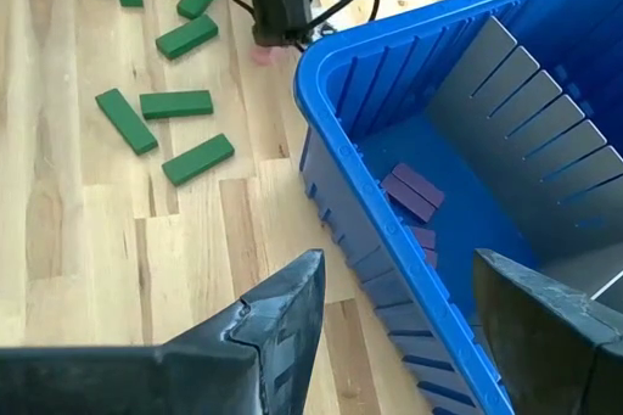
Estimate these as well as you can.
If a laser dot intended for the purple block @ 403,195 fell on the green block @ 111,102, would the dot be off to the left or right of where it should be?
left
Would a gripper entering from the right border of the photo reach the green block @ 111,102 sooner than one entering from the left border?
no
